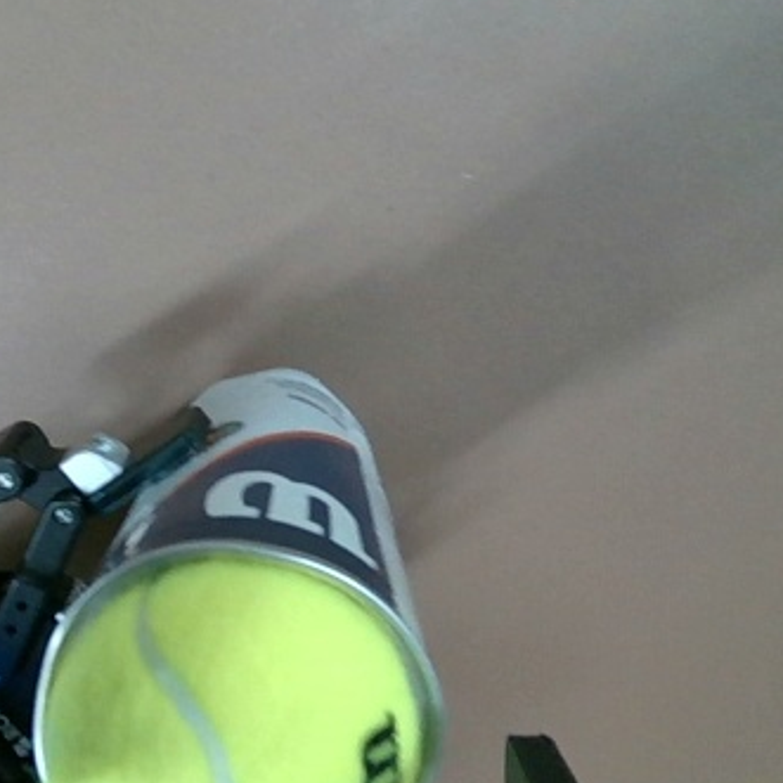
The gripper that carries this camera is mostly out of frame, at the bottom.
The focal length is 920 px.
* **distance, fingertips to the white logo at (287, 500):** 5.3 cm
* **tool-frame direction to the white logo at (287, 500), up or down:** up
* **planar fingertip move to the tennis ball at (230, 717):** 0.1 cm to the left and 0.9 cm up
